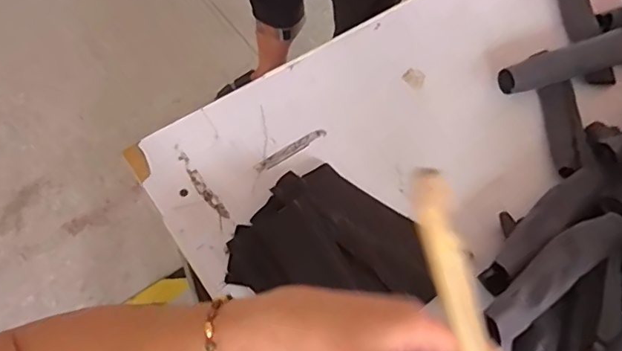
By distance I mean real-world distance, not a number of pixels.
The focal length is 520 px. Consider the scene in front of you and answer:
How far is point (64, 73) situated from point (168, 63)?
41.0 cm

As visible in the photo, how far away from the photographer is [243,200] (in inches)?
18.79

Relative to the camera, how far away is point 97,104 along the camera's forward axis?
211.0cm

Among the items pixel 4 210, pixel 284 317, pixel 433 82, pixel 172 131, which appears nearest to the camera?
pixel 284 317

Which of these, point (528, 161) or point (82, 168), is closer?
point (528, 161)

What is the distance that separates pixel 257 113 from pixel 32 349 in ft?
0.938

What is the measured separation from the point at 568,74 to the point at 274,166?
1.058 ft

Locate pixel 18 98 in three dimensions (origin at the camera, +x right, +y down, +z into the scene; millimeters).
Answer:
(-810, -212, 1403)

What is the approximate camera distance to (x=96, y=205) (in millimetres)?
1298

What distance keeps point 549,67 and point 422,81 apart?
127 millimetres

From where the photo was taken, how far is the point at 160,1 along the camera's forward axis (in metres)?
2.013

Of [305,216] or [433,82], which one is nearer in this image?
[305,216]

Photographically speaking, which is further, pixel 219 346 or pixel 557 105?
pixel 557 105

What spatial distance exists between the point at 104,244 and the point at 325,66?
90.2 cm

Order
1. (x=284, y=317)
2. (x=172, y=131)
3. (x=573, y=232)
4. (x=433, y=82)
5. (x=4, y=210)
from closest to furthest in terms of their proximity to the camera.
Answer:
1. (x=284, y=317)
2. (x=573, y=232)
3. (x=172, y=131)
4. (x=433, y=82)
5. (x=4, y=210)

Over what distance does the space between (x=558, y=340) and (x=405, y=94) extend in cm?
27.3

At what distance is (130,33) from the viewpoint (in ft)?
6.787

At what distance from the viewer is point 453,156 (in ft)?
1.716

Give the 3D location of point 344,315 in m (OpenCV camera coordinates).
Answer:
(0.019, 0.079, 0.301)

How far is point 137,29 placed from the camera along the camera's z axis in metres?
2.063

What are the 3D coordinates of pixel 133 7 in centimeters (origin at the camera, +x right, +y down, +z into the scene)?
(-70.4, -66.5, 203.4)

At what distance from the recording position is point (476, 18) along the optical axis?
1.991 ft

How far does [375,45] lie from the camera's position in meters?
0.584
